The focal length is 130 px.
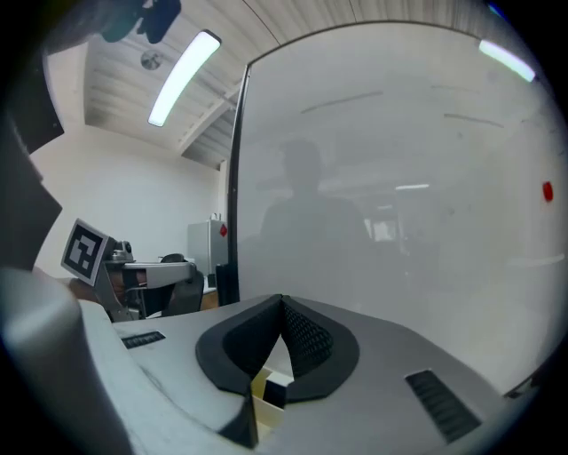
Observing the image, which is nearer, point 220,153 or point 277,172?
point 277,172

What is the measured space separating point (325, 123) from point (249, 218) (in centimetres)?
19.6

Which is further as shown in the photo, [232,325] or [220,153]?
[220,153]

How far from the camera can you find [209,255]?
1.983 meters

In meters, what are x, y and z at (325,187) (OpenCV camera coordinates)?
(0.056, -0.052, 0.170)

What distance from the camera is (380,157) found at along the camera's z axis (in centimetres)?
13.8

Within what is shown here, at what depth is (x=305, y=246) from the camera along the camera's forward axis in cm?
17.7

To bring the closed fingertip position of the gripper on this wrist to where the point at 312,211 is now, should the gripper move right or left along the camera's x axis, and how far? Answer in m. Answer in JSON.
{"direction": "right", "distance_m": 0.046}

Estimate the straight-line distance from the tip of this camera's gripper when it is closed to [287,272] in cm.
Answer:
8.1

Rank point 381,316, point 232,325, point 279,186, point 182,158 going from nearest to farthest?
point 232,325 → point 381,316 → point 279,186 → point 182,158

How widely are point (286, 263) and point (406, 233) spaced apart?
0.517 ft

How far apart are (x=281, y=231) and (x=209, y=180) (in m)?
3.353

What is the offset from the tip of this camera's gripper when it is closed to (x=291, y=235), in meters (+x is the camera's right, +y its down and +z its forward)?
(0.019, -0.039, 0.081)

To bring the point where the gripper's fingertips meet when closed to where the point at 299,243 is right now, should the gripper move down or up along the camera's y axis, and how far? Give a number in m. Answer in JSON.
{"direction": "up", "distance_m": 0.030}

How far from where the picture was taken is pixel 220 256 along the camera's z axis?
215.2cm

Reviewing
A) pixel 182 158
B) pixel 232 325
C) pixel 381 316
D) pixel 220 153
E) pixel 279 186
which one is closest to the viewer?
pixel 232 325

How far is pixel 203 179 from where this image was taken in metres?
2.714

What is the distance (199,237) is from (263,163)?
2366 millimetres

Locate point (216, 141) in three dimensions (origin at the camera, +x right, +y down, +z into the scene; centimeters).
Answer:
(-139.4, -177.0, 238.4)

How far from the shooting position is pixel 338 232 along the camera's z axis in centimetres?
15.8

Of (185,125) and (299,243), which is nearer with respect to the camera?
(299,243)

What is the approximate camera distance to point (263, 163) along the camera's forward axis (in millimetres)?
222

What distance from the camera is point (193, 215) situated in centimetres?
247.8

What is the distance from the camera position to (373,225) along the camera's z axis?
0.460 ft

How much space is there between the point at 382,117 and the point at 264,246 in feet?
0.870

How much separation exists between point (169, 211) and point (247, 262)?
9.149 ft

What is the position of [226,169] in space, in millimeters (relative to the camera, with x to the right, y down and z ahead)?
(-1379, -1381, 2991)
